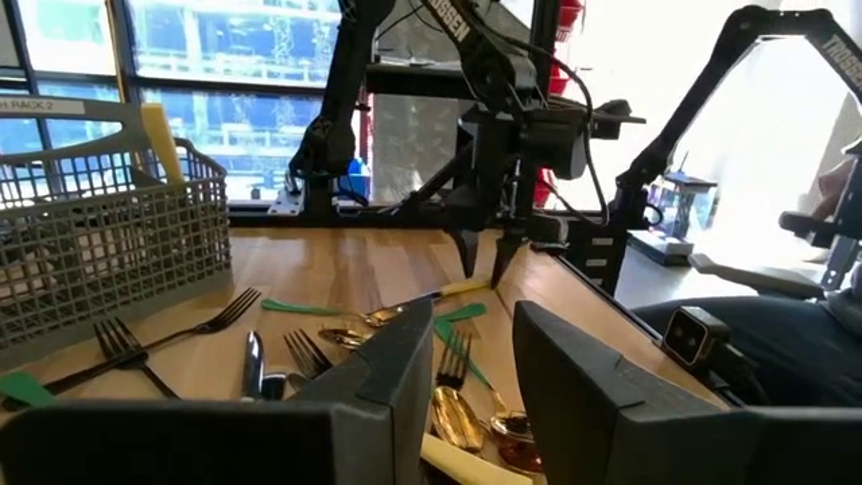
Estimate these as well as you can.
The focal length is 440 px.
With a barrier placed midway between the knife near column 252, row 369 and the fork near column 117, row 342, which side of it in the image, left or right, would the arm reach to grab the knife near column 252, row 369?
right

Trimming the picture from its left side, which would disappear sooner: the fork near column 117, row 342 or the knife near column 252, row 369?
the fork

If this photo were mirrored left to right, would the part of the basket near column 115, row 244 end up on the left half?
no

